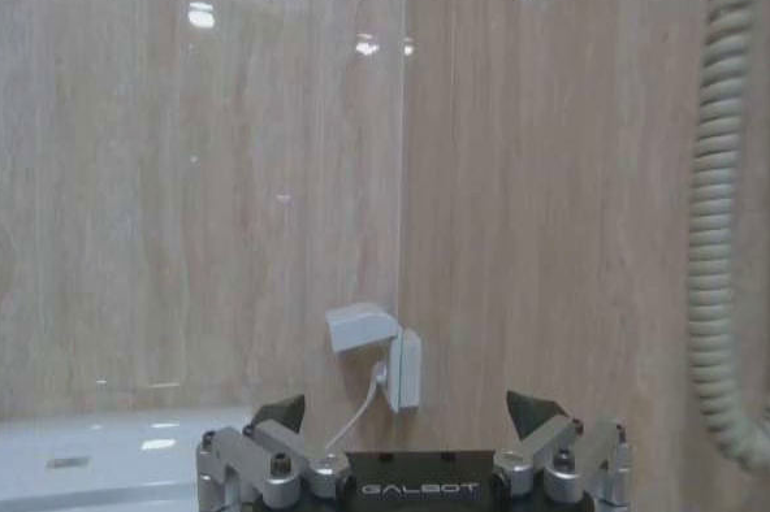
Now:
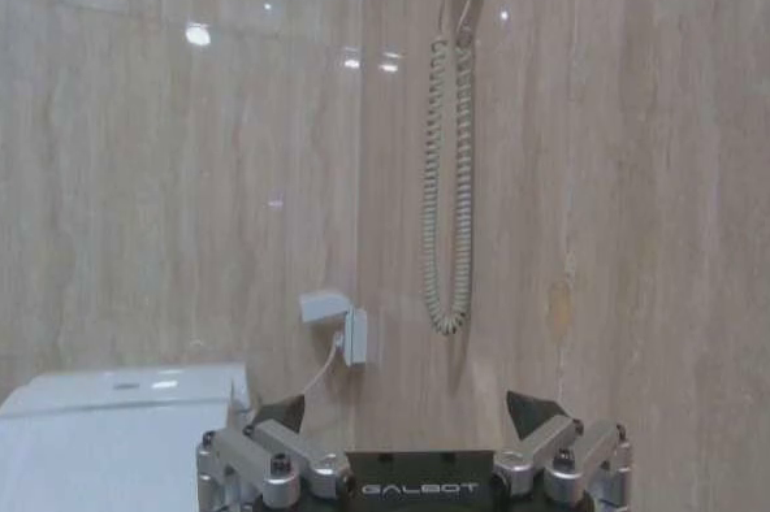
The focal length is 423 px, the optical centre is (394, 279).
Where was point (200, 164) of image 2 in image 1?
[191, 132]
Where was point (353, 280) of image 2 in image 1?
[395, 290]
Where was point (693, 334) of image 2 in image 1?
out of view
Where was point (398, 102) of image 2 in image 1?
[478, 33]
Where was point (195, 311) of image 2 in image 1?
[183, 333]
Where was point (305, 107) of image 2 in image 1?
[331, 58]
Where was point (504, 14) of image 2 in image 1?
out of view
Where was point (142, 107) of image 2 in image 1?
[111, 53]
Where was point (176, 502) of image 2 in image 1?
out of view
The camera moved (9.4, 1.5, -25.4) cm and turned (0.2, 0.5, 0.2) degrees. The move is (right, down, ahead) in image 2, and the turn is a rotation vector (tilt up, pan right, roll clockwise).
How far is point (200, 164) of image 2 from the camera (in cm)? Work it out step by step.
Same point in image 1: (191, 132)
Lens distortion: small, but non-square pixels can throw off triangulation
Depth ≈ 94.3 cm
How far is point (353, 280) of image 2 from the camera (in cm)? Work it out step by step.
Same point in image 1: (395, 290)
Lens distortion: small
Without the rotation = (395, 290) rotated by (-0.2, -0.5, -0.2) degrees = (391, 291)
Shift in x = 391 - 353 = 38 px
Pixels from centre = 391 - 394 = -3 px
Depth = (focal length · move right - pixels from centre · move ahead) / shift = (423 · 9.4 - (-3) · (-25.4)) / 38 = (3976.2 - 76.2) / 38 = 3900 / 38 = 102.6 cm
